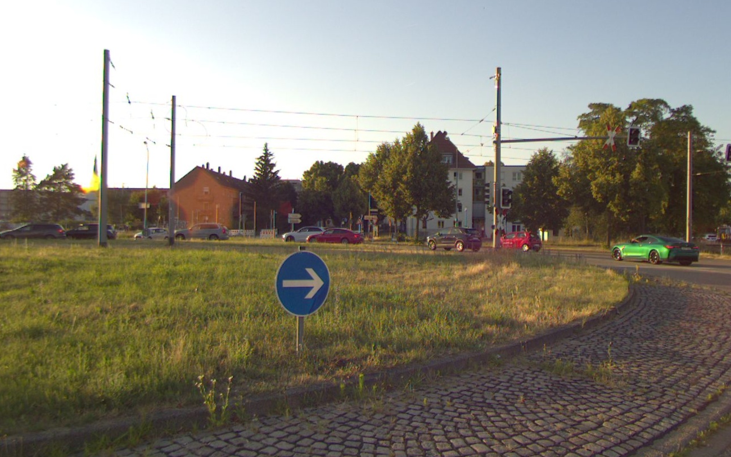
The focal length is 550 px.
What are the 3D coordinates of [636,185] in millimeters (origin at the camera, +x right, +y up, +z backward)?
(21629, 3284, -44136)

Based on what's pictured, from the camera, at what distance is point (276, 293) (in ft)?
16.8

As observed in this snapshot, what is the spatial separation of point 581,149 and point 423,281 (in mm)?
39132

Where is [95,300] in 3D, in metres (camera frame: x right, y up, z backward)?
(-3.66, -0.93, -7.52)

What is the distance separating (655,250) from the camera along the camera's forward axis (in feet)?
86.5

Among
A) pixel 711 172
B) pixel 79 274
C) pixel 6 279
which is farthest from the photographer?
pixel 711 172

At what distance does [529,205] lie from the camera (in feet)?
200

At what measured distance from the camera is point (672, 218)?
2347 inches

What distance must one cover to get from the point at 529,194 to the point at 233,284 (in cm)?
5404

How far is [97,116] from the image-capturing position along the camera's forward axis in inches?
956

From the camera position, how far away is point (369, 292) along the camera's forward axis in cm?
883

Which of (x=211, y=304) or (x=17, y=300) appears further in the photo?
(x=17, y=300)

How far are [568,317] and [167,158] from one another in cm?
2991

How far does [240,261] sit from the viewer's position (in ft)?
45.8

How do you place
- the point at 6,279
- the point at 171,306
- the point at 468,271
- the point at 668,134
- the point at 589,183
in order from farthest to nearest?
1. the point at 668,134
2. the point at 589,183
3. the point at 468,271
4. the point at 6,279
5. the point at 171,306

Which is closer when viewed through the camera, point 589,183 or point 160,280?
point 160,280

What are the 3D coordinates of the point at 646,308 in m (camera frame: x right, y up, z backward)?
(4.62, -1.27, -9.11)

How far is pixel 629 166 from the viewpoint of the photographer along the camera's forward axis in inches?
1727

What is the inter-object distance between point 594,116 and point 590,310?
49.4 m

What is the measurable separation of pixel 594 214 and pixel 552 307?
57.2 meters

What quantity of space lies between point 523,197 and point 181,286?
179 feet

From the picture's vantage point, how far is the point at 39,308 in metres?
6.91

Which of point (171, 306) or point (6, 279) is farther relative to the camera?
point (6, 279)
